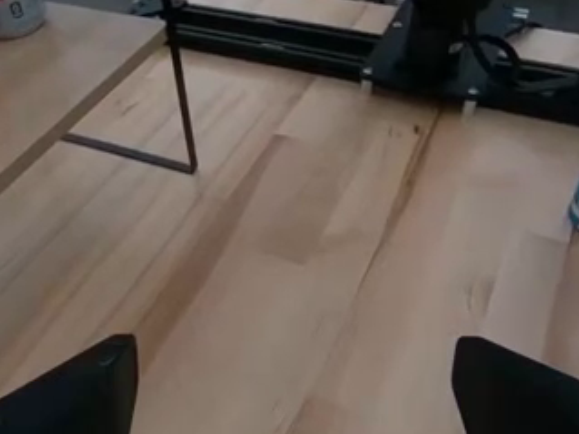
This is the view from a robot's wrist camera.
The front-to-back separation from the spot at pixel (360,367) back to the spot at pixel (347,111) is 22 cm.
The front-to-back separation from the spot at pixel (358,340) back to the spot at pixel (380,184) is 12 cm.
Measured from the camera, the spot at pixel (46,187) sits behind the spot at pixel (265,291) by 9 cm.
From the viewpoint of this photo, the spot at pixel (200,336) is 42 cm away.
